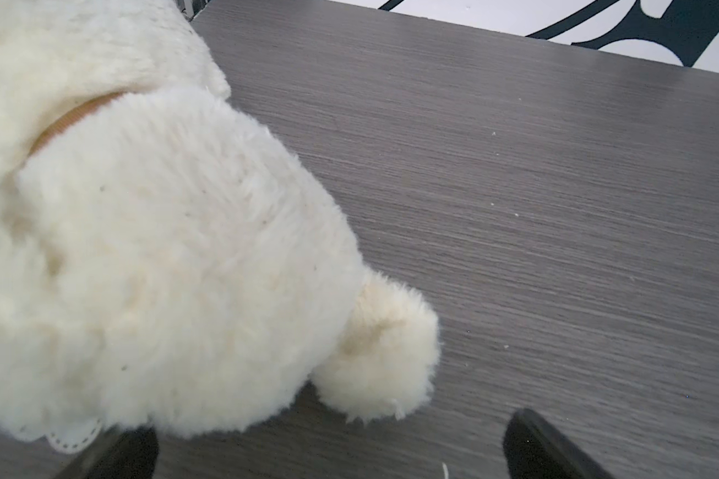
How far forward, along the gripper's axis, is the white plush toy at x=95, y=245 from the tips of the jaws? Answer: 1.0 centimeters more.
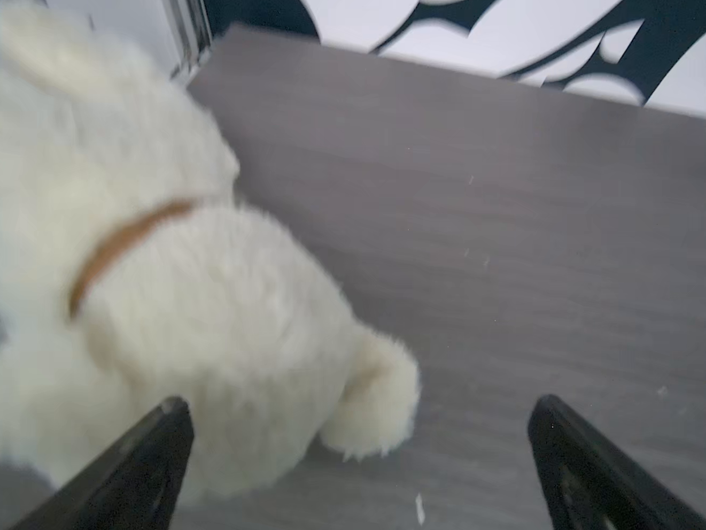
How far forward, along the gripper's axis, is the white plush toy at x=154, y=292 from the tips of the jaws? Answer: 2.5 centimeters more.
